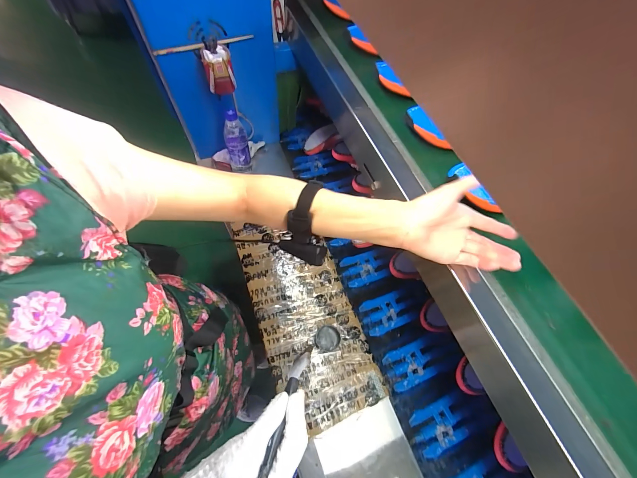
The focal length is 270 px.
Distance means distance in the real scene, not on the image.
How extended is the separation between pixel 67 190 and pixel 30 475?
18.4 centimetres

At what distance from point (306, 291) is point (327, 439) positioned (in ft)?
2.467

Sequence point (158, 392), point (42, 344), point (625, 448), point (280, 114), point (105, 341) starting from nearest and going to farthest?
point (42, 344), point (105, 341), point (158, 392), point (625, 448), point (280, 114)

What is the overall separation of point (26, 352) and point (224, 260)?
1.299 meters

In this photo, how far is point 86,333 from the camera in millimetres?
197

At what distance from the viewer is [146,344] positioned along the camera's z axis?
0.239m

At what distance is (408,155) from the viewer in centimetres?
47.5

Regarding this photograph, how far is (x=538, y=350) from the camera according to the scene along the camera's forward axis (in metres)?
0.335

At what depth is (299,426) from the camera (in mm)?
341

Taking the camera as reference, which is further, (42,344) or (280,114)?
(280,114)

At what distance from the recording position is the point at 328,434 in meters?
1.093

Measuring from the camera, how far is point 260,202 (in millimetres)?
365

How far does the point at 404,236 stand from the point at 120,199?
0.292 m

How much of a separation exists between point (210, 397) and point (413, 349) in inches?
20.34

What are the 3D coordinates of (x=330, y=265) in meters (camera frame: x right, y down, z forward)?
(0.033, 0.075, 0.760)

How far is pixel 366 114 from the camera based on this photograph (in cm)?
50.4

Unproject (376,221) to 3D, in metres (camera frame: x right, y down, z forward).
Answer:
(0.072, -0.022, 0.334)

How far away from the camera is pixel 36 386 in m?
0.171

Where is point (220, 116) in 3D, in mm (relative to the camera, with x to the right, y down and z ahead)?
(-283, -354, 783)

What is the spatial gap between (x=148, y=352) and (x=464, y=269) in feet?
1.356

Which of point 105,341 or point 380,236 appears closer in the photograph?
point 105,341

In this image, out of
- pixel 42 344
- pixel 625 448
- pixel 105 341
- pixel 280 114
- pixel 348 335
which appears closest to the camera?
pixel 42 344

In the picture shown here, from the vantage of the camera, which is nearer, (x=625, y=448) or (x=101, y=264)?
(x=101, y=264)
